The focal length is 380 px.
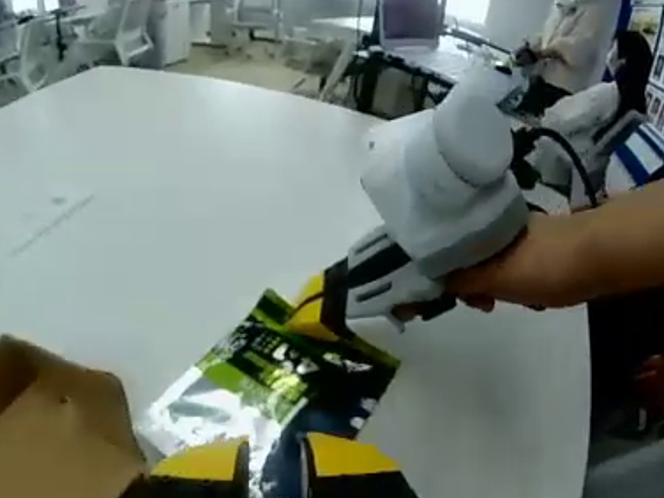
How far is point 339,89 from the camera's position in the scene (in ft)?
7.471

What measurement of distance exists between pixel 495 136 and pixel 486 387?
205mm

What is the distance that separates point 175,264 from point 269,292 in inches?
3.82

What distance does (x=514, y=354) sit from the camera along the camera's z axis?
29.5 cm

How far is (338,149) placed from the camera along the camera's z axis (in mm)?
525

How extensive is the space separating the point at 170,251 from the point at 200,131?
269 mm

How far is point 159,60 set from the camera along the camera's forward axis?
2.990 metres

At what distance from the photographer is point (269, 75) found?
10.843 feet

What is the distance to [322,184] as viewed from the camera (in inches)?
17.44

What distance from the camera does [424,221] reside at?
16.7 centimetres

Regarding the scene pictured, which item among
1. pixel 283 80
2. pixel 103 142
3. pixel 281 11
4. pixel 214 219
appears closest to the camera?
pixel 214 219

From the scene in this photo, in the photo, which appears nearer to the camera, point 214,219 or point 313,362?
point 313,362

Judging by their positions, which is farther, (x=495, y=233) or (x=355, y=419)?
(x=355, y=419)

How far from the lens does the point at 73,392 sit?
0.141 metres

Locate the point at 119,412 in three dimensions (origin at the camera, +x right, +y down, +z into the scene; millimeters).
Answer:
(-79, 62, 115)

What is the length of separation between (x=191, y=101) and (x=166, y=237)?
1.293 feet

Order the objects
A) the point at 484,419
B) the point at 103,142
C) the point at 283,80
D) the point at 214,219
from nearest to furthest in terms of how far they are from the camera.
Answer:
the point at 484,419, the point at 214,219, the point at 103,142, the point at 283,80

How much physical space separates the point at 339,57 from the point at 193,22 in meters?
2.833

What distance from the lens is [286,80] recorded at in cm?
321.8

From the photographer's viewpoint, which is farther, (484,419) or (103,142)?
(103,142)

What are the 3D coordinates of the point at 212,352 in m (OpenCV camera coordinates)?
(-0.084, 0.074, 0.250)

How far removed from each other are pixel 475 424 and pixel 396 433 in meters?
0.065

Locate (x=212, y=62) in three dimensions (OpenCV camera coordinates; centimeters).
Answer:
(-122.9, -206.9, 358.0)
